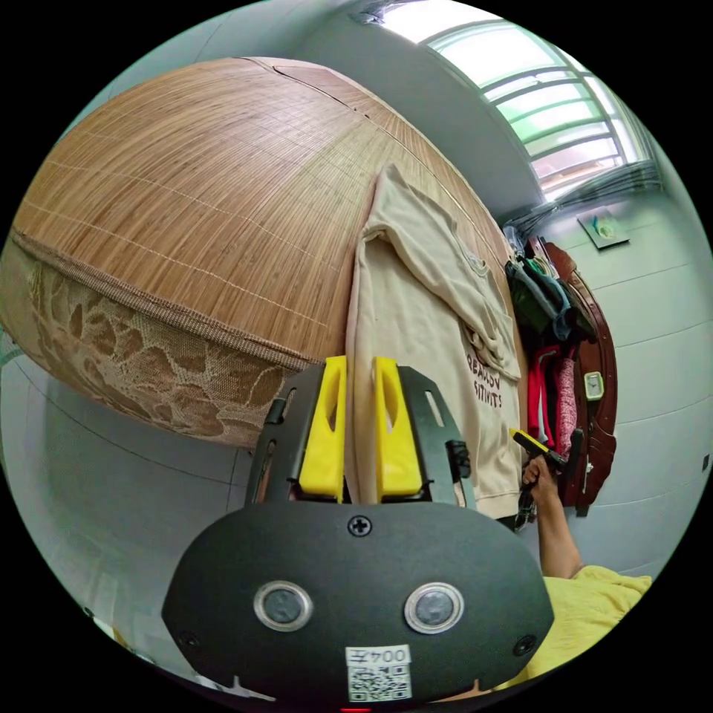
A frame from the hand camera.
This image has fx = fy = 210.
Between the spot at pixel (232, 356) and the spot at pixel (515, 315), the more distant from the lens is the spot at pixel (515, 315).
From the viewpoint of this photo, the spot at pixel (233, 236) is 0.15 metres away.
Comparing how far the spot at pixel (197, 489) and the spot at pixel (322, 462) are from the camera, the nearer is the spot at pixel (322, 462).
From where the picture was taken, the spot at pixel (513, 359) is about 0.60 metres away.
The depth at the spot at pixel (486, 291) is 0.55 metres.
The distance of the spot at pixel (232, 356) from the spot at pixel (515, 315) is about 1.14 metres.
The Euclidean distance from the spot at pixel (197, 489) to the spot at pixel (233, 236) measures 0.72 metres.
